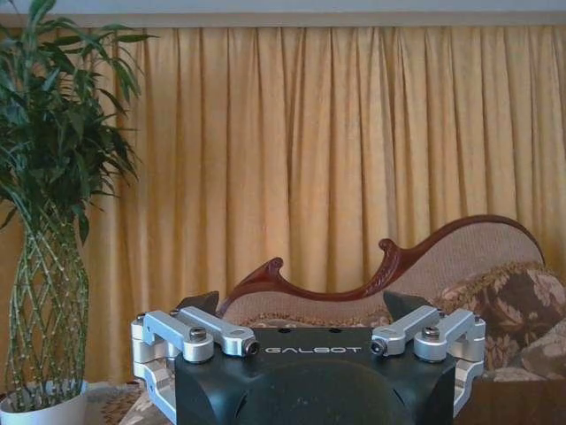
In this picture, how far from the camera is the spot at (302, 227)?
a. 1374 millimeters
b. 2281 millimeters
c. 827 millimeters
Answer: b.
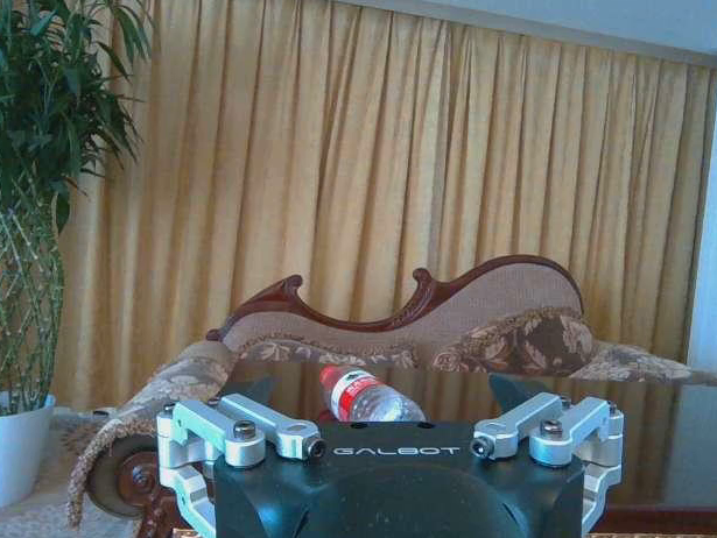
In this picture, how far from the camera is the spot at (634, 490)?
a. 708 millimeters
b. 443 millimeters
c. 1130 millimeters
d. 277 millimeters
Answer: b.
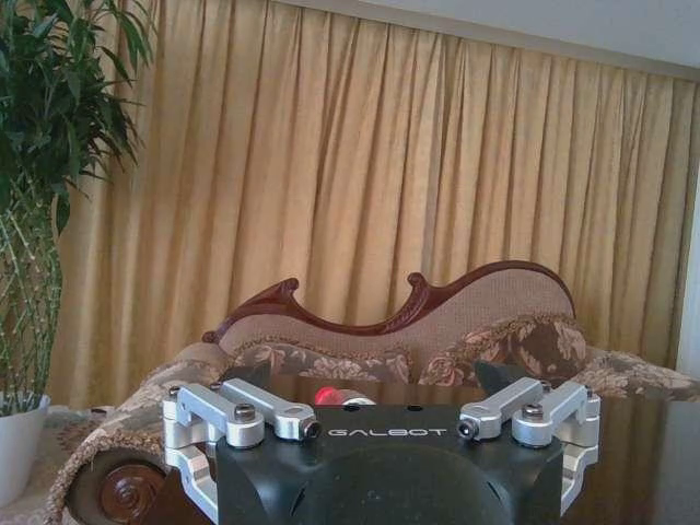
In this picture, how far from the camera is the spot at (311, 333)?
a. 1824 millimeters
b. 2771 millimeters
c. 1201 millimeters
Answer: a.
